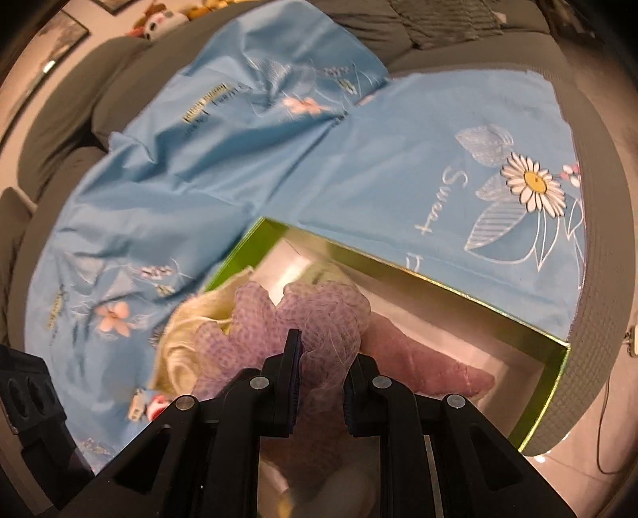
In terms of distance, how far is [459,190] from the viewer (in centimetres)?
20.3

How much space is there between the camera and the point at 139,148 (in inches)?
12.94

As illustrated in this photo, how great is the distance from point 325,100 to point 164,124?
0.336m

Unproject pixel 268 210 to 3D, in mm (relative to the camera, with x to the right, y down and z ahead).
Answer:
(-84, -107, 416)

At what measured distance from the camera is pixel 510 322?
3.50 inches

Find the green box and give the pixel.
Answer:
(542, 402)

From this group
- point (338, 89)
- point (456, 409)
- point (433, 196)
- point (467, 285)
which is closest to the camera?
point (456, 409)

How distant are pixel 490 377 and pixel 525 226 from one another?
125 mm

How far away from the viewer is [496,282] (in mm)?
148

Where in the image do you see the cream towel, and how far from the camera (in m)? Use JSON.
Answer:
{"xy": [187, 330], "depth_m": 0.172}

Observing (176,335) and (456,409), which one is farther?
(176,335)

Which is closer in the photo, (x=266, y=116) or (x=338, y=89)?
(x=266, y=116)

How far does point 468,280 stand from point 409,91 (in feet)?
1.377

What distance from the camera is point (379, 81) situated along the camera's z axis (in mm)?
443

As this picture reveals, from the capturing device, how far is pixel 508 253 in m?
0.150

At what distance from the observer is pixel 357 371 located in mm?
88

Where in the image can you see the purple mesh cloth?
(303, 318)

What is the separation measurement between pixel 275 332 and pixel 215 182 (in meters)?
0.395

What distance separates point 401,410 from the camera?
63 millimetres

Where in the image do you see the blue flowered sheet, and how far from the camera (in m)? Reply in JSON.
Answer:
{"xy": [358, 159], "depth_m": 0.327}

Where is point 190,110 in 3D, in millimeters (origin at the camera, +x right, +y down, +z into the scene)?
(-221, -282, 317)
